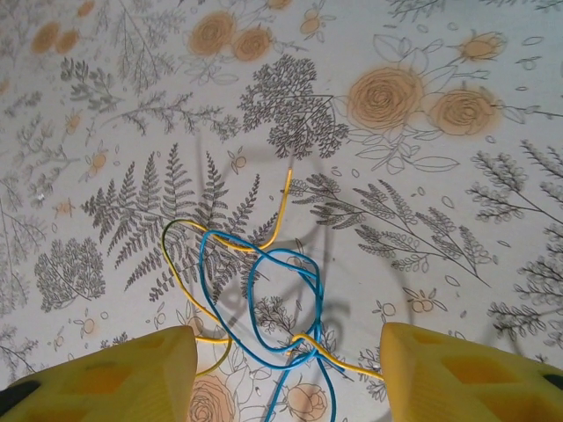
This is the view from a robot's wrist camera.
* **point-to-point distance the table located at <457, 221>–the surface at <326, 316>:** 7.6 centimeters
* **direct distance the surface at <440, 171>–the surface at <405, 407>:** 12.1 centimeters
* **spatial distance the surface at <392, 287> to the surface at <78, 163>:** 25.2 centimeters
